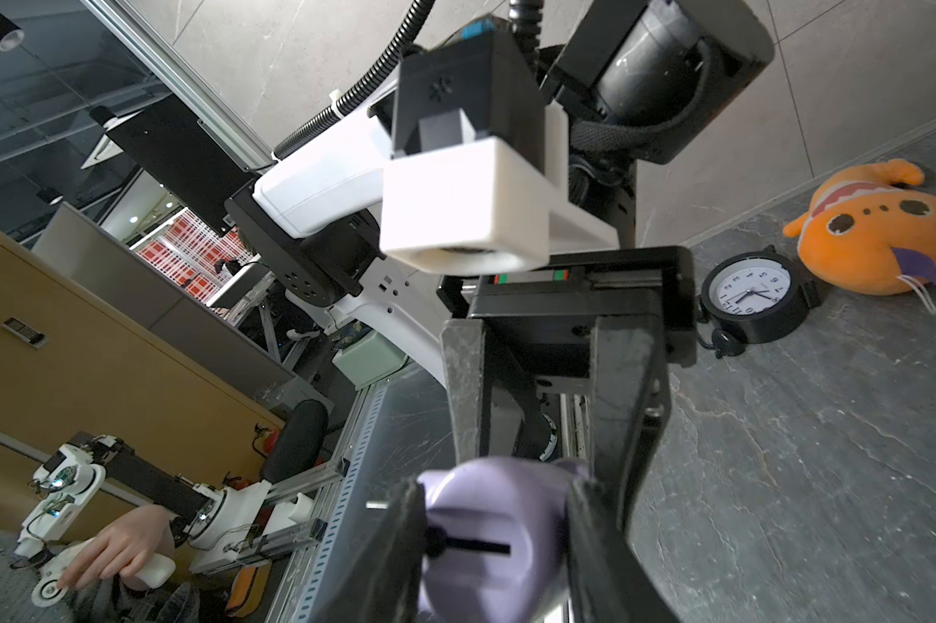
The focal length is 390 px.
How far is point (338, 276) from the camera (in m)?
0.376
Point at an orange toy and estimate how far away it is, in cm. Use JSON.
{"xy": [879, 235], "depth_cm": 36.6}
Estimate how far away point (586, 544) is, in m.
0.071
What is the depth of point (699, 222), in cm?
69.1
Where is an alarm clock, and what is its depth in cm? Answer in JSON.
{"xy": [758, 296], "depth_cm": 46.2}
